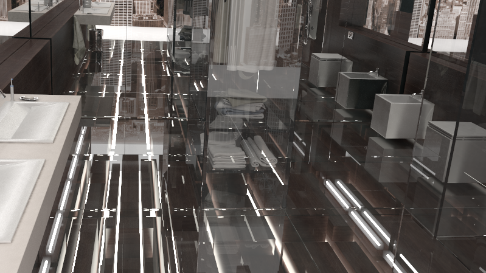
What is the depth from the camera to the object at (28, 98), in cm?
317.2
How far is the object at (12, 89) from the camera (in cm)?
311.5
